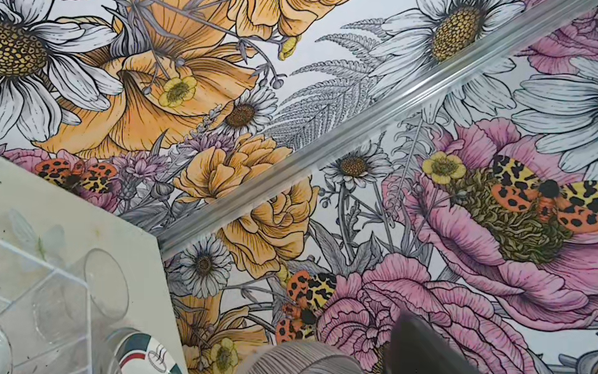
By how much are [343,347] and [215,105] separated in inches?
17.19

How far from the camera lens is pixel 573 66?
83.2 cm

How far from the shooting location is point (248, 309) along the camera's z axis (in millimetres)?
854

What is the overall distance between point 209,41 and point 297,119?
0.921ft

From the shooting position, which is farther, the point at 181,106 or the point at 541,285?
the point at 541,285

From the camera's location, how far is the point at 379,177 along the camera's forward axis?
86.4 cm

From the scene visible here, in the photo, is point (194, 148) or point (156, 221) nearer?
point (194, 148)

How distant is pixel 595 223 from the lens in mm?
759

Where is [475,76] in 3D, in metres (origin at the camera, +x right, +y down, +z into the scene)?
(0.319, -0.202, 0.873)

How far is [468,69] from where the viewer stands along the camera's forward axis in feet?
2.84

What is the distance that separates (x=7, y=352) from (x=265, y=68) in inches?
19.26

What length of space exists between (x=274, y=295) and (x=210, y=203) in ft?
0.70

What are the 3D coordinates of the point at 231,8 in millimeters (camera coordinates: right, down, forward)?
(-89, -224, 530)

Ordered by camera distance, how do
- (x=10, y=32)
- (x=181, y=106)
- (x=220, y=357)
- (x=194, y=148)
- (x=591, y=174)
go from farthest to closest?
1. (x=220, y=357)
2. (x=591, y=174)
3. (x=194, y=148)
4. (x=181, y=106)
5. (x=10, y=32)

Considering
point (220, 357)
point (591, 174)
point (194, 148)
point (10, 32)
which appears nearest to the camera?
point (10, 32)

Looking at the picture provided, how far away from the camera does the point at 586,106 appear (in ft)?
2.65

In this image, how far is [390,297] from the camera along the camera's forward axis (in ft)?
2.63

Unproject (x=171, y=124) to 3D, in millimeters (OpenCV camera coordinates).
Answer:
(-209, -93, 653)

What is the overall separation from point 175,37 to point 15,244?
0.33 meters

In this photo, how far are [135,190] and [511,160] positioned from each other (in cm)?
65.2

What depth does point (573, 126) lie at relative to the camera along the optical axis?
804mm

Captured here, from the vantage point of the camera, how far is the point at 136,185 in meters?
0.74
